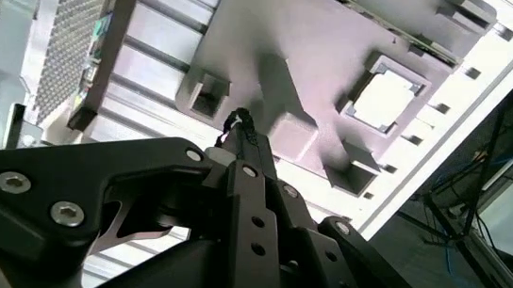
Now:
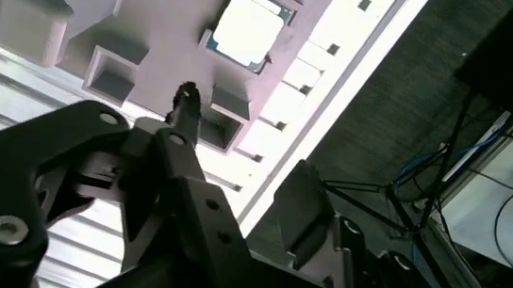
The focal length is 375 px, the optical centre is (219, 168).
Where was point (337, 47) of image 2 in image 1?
[447, 107]
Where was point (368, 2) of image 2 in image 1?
[478, 72]
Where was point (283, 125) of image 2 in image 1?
[394, 169]
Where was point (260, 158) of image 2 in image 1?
[371, 196]
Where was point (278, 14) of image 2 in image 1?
[410, 88]
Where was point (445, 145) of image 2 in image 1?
[483, 154]
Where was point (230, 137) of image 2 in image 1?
[359, 183]
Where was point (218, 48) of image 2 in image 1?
[355, 114]
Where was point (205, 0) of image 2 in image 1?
[346, 76]
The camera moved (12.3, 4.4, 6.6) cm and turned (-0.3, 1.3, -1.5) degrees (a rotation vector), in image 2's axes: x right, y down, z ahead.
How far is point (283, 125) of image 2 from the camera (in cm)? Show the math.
Match in image 1: (394, 169)
Lens distortion: small
With the camera's turn undone = (394, 169) rotated by (0.3, -1.3, 1.5) degrees = (384, 171)
Disparity in x = 384 - 283 = 101 px
Pixels from centre = 384 - 219 = 165 px
Depth = (focal length * move right - pixels from centre * move ahead) / disparity = (375 * 12.3 - 165 * 6.6) / 101 = (4612.5 - 1089) / 101 = 3523.5 / 101 = 34.9 cm
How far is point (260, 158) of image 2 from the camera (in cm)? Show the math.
Match in image 1: (371, 196)
Lens distortion: small
With the camera's turn undone = (371, 196) rotated by (0.3, -1.3, 1.5) degrees = (360, 198)
Disparity in x = 360 - 260 = 100 px
Pixels from centre = 360 - 219 = 141 px
Depth = (focal length * move right - pixels from centre * move ahead) / disparity = (375 * 12.3 - 141 * 6.6) / 100 = (4612.5 - 930.6) / 100 = 3681.9 / 100 = 36.8 cm
